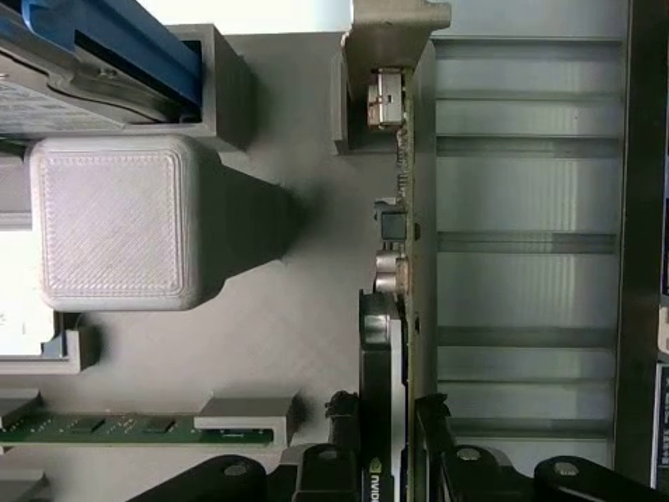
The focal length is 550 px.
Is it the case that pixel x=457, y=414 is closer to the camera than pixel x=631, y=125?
nope
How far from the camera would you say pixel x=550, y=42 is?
22.3 cm
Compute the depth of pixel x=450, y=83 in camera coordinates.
22.9 cm
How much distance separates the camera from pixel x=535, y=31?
22.3 cm
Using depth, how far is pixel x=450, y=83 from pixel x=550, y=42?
4.4 cm
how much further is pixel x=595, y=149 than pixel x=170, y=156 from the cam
13.6 cm
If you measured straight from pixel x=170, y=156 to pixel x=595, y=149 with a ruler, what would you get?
19.3 cm
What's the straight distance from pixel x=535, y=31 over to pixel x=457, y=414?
16.4 cm
